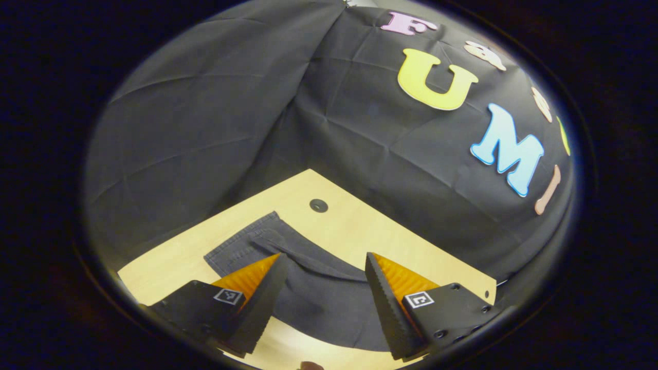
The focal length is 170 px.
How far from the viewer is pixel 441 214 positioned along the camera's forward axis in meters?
0.60

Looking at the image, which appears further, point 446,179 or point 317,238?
point 446,179

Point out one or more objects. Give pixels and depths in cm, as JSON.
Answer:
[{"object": "jeans", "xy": [319, 303], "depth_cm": 25.0}]

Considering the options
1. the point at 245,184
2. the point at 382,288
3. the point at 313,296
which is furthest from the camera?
the point at 245,184

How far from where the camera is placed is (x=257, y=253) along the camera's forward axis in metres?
0.31

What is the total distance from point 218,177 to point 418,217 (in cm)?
116.2

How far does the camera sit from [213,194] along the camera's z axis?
91.8 cm

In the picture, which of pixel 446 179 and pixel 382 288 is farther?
pixel 446 179

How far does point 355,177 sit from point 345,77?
1.971ft

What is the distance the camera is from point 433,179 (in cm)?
58.8

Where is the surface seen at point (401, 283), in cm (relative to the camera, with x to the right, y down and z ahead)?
(4.8, 7.1, 8.3)

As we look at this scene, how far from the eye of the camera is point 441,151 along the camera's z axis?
533mm

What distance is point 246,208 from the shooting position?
1.327 ft

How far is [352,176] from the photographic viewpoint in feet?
2.72

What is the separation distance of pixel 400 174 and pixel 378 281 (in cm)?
66.1

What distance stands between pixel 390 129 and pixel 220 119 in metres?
0.83

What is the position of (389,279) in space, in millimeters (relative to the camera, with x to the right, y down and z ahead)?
(42, 71, 91)

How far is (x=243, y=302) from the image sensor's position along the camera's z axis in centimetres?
5.8
